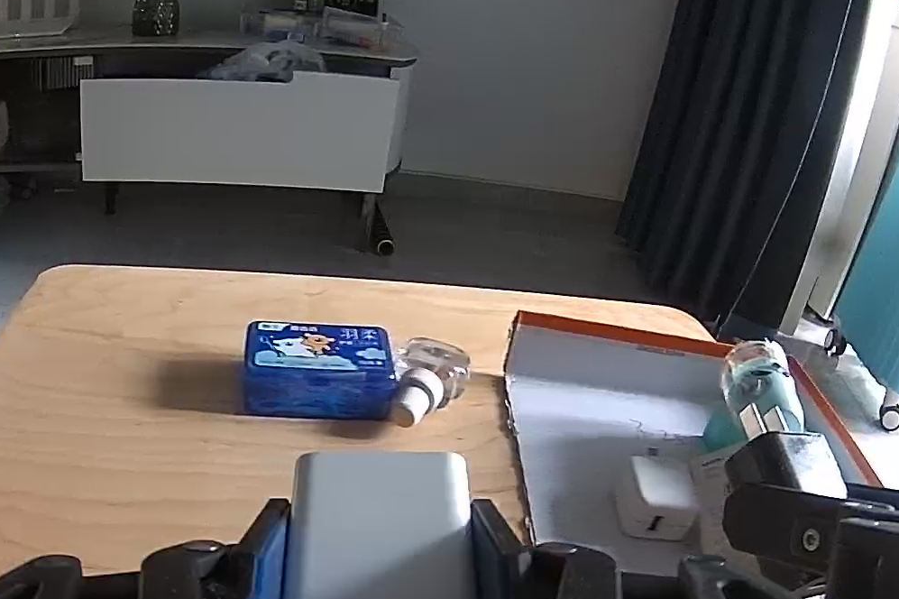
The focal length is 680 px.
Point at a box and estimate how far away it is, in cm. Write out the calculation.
Pixel: (302, 371)
Opposite edges: (244, 367), (394, 374)
Size in pixels = sqrt((394 - 244)**2 + (374 - 367)**2) = 150 px
Physical size ~ 8.6 cm
Distance = focal length * physical size / size in pixels = 680 * 8.6 / 150 = 39.0 cm
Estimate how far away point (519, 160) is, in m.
1.717
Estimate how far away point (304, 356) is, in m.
0.393
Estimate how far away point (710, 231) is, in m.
1.358
